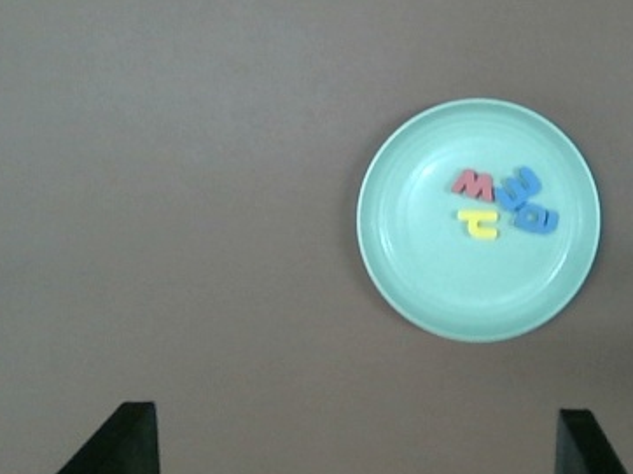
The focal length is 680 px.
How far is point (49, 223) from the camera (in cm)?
60.2
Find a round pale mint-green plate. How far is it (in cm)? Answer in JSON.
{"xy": [467, 287], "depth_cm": 57.9}
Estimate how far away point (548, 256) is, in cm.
57.4
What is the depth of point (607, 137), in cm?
57.5
